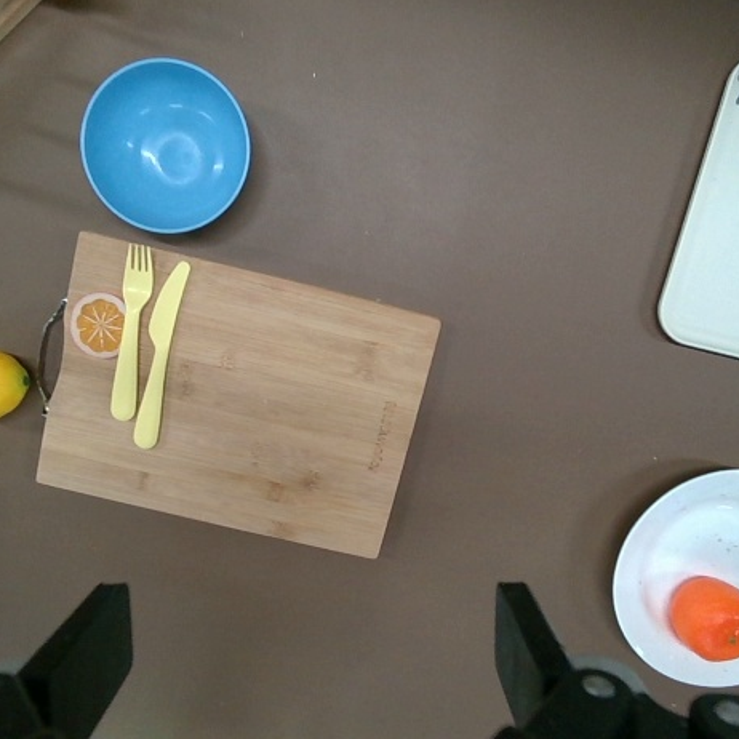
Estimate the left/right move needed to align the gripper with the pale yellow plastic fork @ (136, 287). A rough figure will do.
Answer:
0.18 m to the left
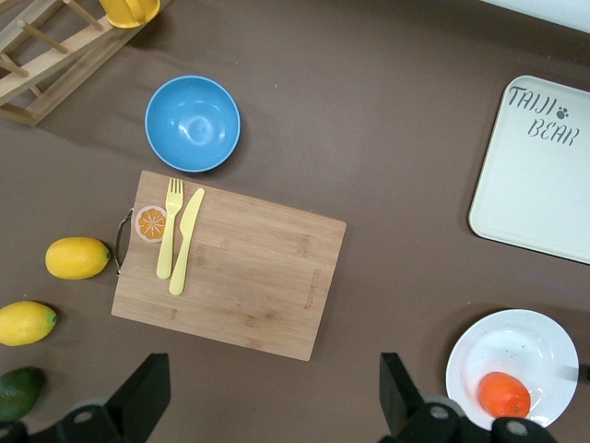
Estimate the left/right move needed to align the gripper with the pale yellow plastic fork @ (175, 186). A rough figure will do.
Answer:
0.18 m to the left
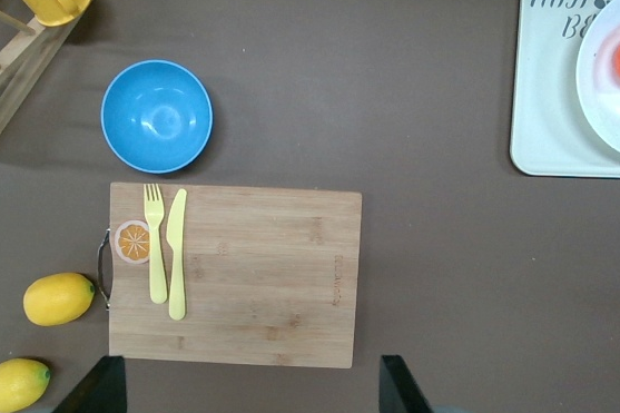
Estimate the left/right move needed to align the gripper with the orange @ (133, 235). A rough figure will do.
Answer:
0.18 m to the left
